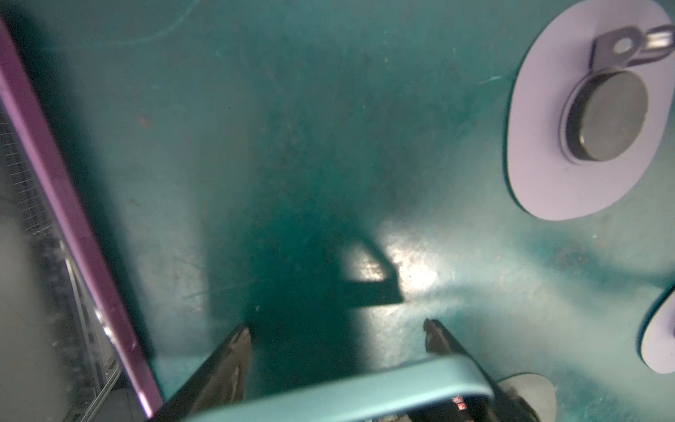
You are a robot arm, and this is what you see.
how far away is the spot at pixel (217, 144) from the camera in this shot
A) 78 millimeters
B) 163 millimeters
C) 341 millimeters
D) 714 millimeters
A)
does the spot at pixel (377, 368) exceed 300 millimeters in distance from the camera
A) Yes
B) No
B)
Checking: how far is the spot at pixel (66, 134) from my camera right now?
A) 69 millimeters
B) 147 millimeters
A)
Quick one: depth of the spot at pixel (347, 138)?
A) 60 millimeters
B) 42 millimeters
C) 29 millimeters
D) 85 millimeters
D)
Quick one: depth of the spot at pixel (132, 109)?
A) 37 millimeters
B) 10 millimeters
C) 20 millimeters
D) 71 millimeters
D)
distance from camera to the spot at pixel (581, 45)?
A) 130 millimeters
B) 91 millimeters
B)
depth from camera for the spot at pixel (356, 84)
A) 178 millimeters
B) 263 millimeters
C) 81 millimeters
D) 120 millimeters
C)
